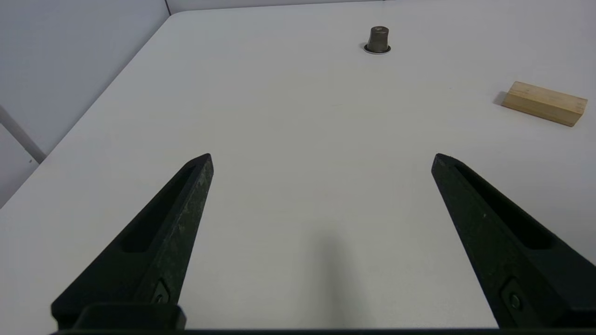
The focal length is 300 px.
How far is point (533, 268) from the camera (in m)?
0.070
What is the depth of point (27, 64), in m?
0.285
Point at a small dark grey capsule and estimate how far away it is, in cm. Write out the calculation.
Position in the image: (377, 47)
Edges: (377, 26), (377, 53)
Span in the image = 53 - 26 = 27 px
Physical span ~ 3.3 cm
Distance from the camera = focal length * physical span / span in the image = 300 * 3.3 / 27 = 36.7 cm
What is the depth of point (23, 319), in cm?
17.8
